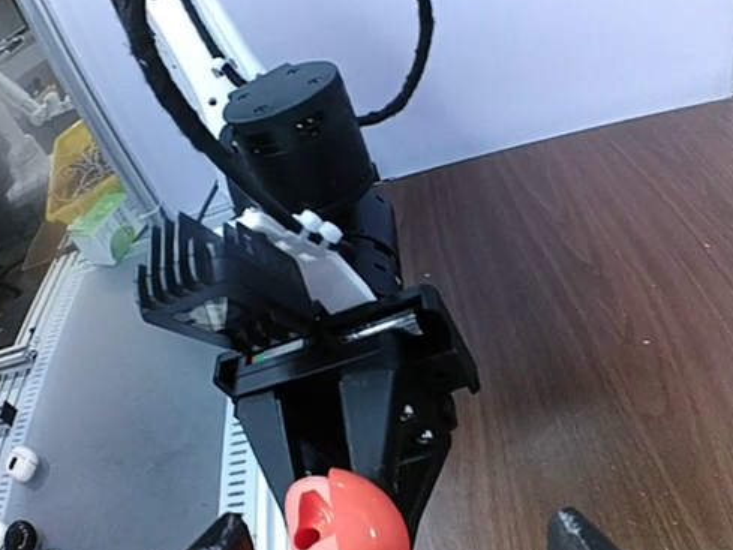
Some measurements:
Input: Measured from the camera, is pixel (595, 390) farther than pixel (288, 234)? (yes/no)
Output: Yes
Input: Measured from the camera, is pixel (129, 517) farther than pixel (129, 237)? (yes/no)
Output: No
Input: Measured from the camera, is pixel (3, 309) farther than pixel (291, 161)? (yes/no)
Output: Yes
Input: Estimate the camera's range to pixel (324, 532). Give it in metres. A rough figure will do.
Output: ~0.14 m
